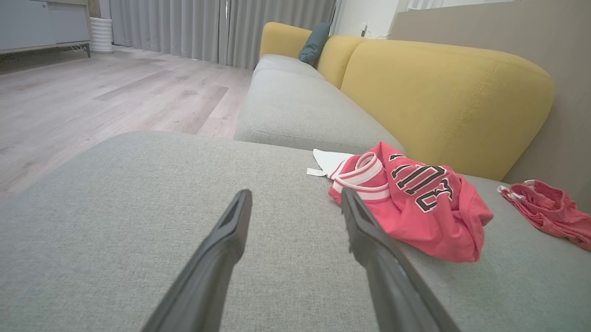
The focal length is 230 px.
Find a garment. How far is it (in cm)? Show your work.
Position in the image: (425, 204)
Endpoints: (340, 163), (483, 232)
Size in the image = √((483 - 340)² + (232 - 163)²) = 159 px
True size ≈ 20.1 cm
Depth = focal length · true size / size in the image = 230 · 20.1 / 159 = 29.1 cm
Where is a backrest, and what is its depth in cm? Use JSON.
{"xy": [456, 98], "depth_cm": 63.9}
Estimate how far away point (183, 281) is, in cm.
6.1
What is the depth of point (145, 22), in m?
3.046
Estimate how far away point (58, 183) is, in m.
0.276
